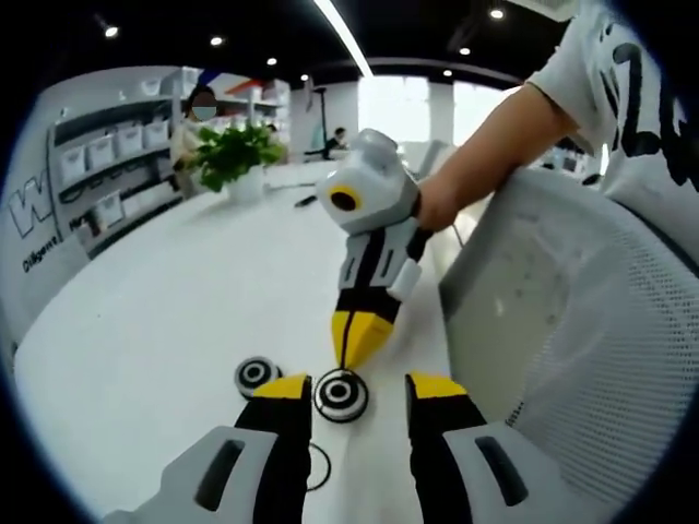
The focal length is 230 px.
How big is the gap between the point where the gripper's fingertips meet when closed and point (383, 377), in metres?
0.09

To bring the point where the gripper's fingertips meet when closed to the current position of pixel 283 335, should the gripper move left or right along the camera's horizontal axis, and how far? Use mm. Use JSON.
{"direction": "left", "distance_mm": 82}

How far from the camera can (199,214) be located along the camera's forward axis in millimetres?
710

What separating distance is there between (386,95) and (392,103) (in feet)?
0.76

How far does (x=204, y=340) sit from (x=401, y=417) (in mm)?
231

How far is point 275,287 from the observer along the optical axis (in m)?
0.32

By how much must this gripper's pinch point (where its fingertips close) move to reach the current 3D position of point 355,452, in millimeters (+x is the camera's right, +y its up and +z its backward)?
(-3, -80, -18)

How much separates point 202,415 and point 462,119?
561.9cm

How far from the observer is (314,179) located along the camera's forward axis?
102.6 cm

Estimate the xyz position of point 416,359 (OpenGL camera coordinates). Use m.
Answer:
(0.060, -0.090, -0.208)

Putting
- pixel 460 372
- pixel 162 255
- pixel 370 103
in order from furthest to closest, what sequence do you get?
pixel 370 103 → pixel 162 255 → pixel 460 372

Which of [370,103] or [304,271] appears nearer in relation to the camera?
[304,271]

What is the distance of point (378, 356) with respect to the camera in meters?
0.21

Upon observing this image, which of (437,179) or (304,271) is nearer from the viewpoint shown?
(437,179)

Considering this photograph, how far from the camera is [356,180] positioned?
0.17 m

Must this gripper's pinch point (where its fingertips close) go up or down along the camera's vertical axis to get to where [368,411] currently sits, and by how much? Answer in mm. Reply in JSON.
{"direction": "down", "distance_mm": 60}

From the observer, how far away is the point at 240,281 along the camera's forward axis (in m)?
0.33

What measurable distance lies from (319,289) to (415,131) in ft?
16.56

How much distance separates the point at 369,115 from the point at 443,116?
1.62m

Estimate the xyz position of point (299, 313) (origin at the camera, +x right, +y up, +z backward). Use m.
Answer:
(-0.066, -0.056, -0.269)

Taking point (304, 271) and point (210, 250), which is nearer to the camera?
point (304, 271)

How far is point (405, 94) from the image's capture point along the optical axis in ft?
12.70

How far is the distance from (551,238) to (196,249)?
0.62m

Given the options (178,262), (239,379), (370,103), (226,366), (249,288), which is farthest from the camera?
(370,103)

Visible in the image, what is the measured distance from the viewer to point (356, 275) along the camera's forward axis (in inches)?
8.15

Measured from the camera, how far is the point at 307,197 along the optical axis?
0.74 m

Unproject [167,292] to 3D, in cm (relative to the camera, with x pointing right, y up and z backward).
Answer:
(-32.6, -4.3, -30.5)
